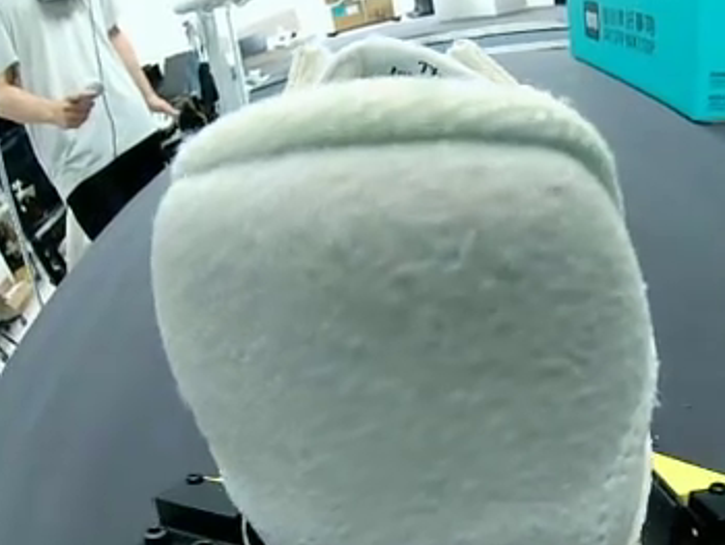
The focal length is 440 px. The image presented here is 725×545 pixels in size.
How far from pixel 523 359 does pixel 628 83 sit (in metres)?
0.514

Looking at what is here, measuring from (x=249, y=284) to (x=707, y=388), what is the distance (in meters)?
0.149

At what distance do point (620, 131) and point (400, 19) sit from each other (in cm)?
384.2

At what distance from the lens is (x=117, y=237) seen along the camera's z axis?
0.445 meters

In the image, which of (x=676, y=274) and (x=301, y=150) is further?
(x=676, y=274)

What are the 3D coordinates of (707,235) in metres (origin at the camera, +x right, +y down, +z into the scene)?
(0.174, -0.023, 0.171)

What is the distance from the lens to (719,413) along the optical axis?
0.335 feet

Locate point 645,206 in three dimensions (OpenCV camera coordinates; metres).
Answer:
(0.157, -0.041, 0.206)

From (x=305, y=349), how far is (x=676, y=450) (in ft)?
0.406

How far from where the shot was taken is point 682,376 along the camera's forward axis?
11.9 cm

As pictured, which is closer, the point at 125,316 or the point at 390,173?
the point at 390,173

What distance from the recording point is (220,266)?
47mm

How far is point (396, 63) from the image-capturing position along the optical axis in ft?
0.307

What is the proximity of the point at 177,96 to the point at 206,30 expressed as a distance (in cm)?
53.5

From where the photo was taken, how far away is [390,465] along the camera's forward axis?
0.148 ft

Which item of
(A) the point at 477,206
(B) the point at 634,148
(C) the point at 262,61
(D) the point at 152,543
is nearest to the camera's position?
(A) the point at 477,206

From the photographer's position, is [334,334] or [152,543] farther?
[152,543]

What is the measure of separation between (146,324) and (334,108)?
264 millimetres

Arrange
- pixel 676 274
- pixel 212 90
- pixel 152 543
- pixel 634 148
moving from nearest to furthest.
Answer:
pixel 152 543 < pixel 676 274 < pixel 634 148 < pixel 212 90

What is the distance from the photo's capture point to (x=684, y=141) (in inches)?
10.20

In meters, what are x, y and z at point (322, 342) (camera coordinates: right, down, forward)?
(-0.004, 0.007, 0.045)

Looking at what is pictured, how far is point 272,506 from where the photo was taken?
5.2 centimetres

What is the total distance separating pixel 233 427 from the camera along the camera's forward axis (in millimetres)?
52
